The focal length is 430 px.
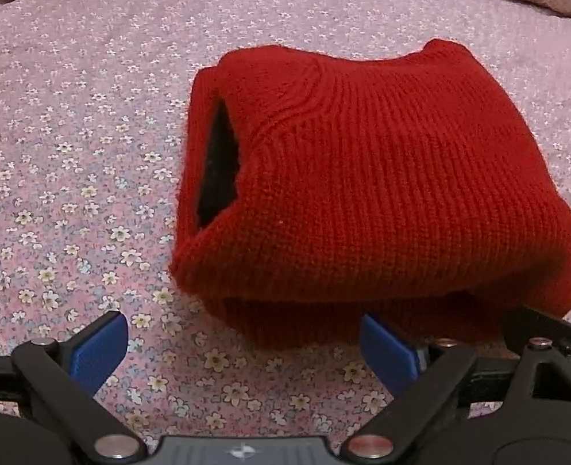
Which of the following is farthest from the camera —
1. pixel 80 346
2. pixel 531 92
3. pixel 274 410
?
pixel 531 92

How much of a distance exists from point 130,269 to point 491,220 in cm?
18.5

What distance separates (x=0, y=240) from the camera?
228 mm

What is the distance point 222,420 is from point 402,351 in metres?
0.11

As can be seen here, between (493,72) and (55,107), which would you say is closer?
(55,107)

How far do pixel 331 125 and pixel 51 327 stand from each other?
173mm

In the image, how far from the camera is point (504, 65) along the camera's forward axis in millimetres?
445

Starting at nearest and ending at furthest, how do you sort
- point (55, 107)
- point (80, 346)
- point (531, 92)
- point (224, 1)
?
point (80, 346) → point (55, 107) → point (531, 92) → point (224, 1)

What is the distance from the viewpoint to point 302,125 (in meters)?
0.17

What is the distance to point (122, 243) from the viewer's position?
0.783 ft

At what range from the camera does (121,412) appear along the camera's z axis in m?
0.18

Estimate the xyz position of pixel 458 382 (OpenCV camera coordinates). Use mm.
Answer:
(37, 32, 82)

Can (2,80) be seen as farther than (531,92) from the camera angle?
No

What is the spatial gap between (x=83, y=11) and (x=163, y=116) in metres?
0.28

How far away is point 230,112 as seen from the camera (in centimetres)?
19.3

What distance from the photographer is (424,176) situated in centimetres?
16.9

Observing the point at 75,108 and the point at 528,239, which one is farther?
the point at 75,108

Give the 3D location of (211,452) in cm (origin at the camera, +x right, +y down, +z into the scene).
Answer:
(-1.1, 3.4, 5.9)

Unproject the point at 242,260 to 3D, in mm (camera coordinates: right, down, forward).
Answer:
(-14, 9, 145)

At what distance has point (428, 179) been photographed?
0.553ft

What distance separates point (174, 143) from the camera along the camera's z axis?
0.978ft

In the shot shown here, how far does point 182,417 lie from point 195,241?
91 mm

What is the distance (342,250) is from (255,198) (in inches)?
1.40
